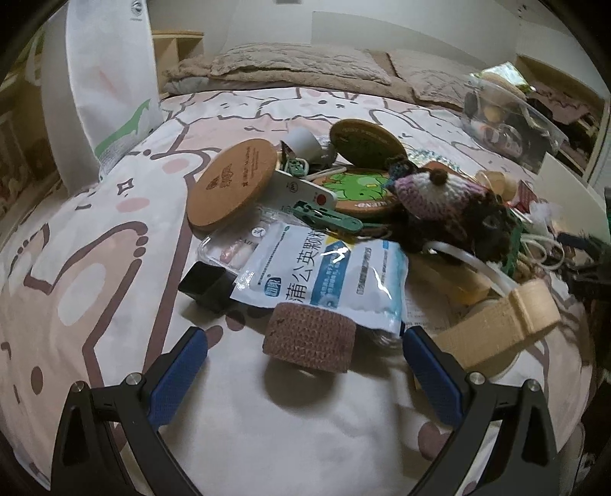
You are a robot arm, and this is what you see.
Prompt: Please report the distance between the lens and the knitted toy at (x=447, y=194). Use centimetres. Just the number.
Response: 11.3

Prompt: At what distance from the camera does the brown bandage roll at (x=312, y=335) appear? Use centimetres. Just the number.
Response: 9.4

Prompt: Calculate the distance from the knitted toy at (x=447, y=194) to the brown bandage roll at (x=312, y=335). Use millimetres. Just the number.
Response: 107

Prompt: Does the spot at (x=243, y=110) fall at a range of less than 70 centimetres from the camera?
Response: Yes

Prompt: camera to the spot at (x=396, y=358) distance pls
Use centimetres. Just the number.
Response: 12.4

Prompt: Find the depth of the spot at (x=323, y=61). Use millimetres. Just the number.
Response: 635

